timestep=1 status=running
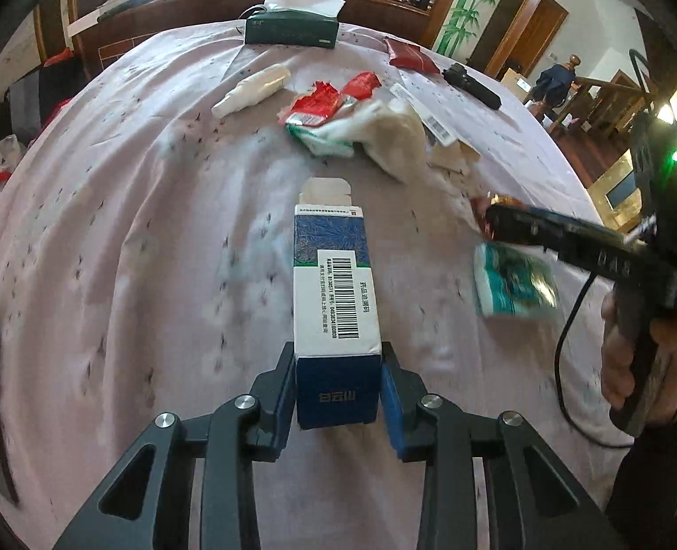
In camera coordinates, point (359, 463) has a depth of 115 millimeters.
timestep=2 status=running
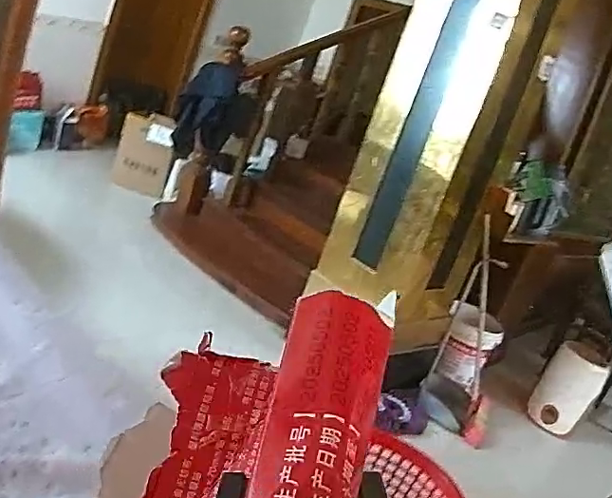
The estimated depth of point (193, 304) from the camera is 2550 millimeters.
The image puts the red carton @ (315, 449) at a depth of 94 millimeters.
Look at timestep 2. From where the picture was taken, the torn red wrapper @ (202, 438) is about 136 millimeters away.
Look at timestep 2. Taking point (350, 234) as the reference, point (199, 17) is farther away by 2736 millimeters.
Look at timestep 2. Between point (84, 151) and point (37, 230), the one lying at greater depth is point (84, 151).
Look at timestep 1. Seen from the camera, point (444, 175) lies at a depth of 223 millimeters.
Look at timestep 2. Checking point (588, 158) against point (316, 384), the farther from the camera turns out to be point (588, 158).
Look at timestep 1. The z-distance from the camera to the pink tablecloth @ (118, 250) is 131 millimeters.
